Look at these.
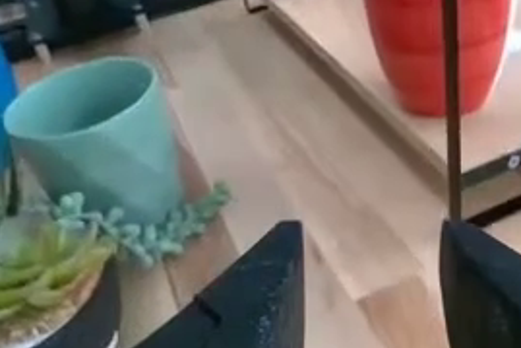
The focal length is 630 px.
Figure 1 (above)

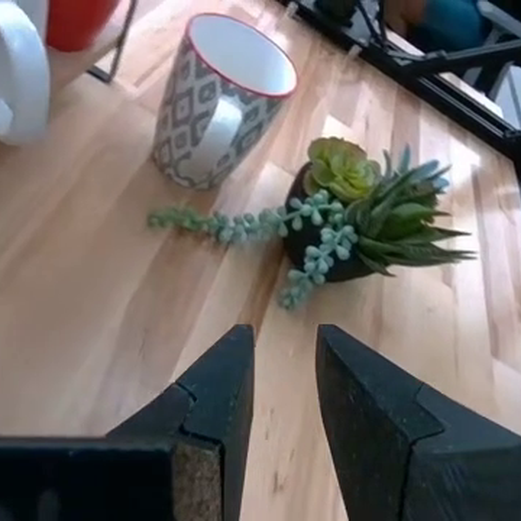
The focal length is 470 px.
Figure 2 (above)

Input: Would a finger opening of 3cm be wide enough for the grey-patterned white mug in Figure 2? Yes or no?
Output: no
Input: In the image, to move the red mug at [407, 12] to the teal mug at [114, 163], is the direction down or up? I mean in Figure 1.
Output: down
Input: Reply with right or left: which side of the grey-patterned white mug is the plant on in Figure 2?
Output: right
